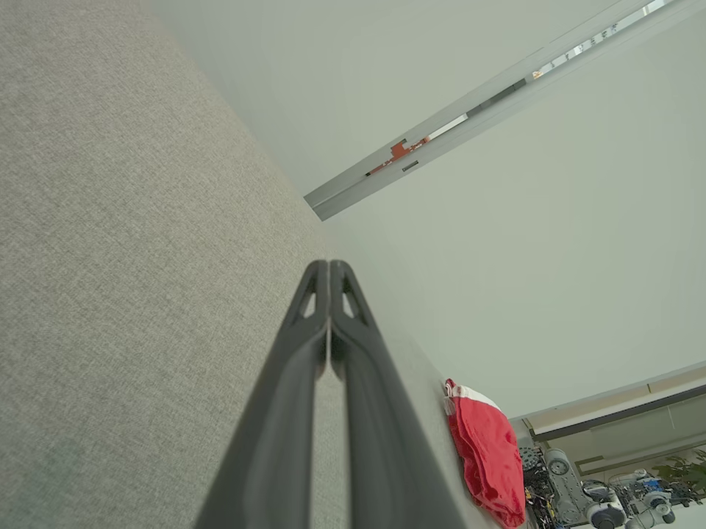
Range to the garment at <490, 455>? I'd say 0.534m.
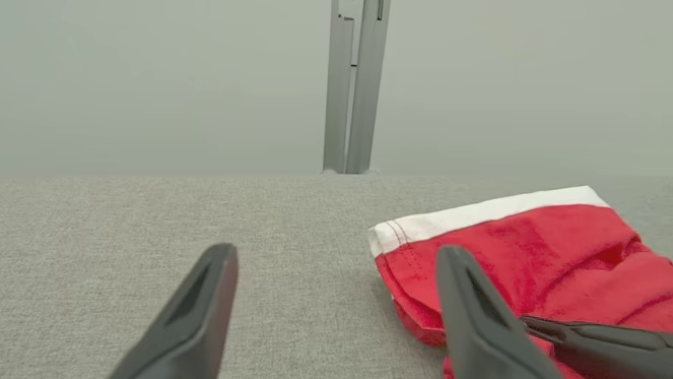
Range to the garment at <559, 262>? I'd say 0.281m.
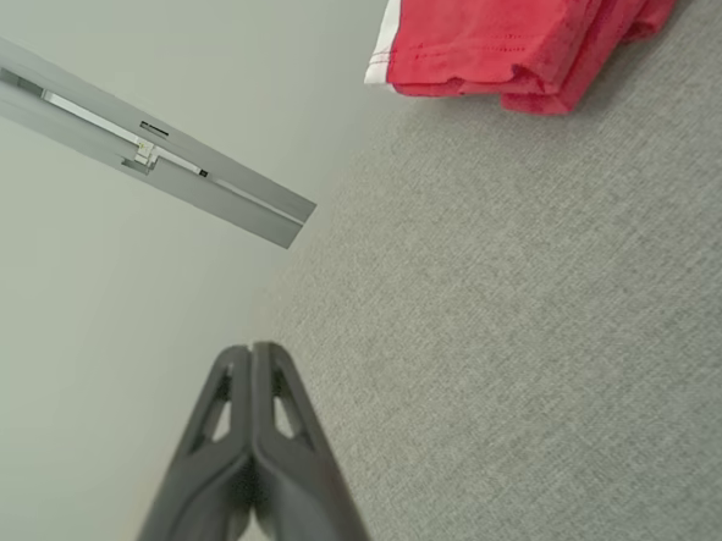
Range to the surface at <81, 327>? I'd say 0.831m.
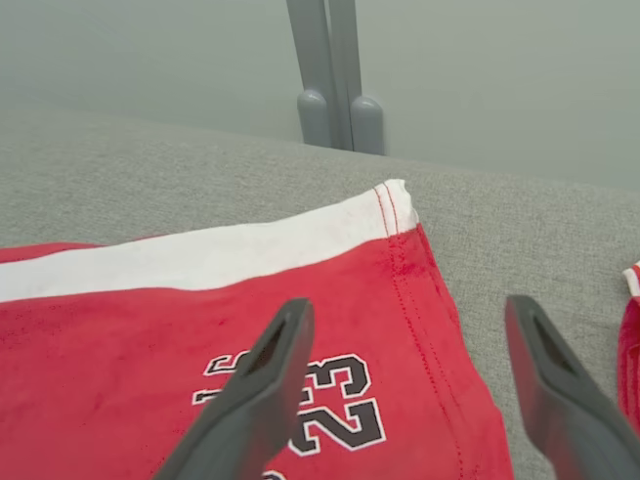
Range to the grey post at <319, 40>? I'd say 0.558m.
